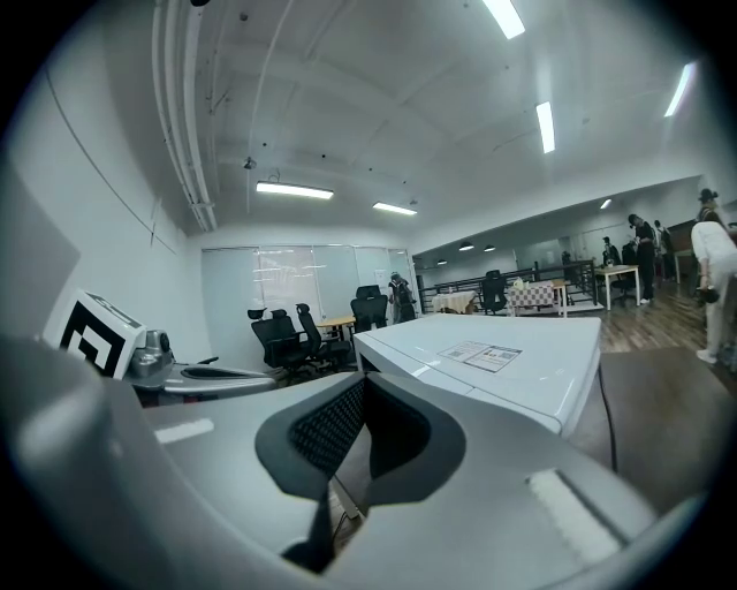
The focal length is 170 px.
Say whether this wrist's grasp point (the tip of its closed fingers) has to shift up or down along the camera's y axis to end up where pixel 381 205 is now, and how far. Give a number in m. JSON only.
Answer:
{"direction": "up", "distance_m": 1.706}

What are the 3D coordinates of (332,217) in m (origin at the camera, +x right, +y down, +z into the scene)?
(-0.890, -1.745, 3.987)

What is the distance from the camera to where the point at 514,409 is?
9.0 centimetres

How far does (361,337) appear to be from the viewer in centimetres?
42.2

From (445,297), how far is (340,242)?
2720mm

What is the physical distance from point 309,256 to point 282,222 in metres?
0.909

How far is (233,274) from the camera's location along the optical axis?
2715mm

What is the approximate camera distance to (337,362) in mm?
2702

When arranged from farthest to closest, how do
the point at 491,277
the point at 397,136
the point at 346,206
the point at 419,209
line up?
the point at 419,209 > the point at 346,206 > the point at 491,277 > the point at 397,136

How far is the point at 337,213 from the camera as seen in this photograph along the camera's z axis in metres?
4.075

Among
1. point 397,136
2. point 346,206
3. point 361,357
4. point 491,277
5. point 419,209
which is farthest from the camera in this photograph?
point 419,209

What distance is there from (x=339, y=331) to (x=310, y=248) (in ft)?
6.258

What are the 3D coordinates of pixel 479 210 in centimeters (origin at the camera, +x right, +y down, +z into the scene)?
(270.1, -193.7, 363.9)

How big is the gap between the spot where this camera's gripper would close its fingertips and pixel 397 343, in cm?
22.4

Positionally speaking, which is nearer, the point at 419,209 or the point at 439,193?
the point at 439,193

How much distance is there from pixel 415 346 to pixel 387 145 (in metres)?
3.607

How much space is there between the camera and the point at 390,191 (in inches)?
158.55

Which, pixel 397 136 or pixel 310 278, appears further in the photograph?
pixel 310 278

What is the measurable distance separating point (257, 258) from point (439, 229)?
14.936ft

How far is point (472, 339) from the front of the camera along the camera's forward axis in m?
0.253

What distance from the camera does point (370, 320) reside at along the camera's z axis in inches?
92.79

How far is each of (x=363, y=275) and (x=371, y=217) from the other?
173.7 centimetres

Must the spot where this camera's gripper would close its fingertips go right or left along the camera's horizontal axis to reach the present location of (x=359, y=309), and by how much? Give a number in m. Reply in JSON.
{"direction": "left", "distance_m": 0.115}

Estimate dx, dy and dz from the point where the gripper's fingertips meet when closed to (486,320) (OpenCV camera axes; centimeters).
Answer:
(26.1, 1.5, 22.7)

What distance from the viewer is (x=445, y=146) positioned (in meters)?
2.681

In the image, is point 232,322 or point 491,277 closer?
point 232,322

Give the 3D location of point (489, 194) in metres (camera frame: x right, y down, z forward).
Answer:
(2.852, -2.251, 3.333)
